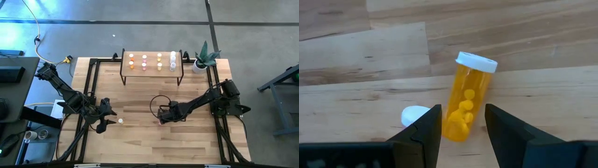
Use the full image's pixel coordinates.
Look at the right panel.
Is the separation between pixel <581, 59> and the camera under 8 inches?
yep
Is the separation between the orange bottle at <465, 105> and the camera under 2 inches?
nope
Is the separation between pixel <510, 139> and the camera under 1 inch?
nope
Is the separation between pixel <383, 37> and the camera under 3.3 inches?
nope
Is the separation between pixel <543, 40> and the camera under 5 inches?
yep
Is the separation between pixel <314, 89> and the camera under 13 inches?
yep
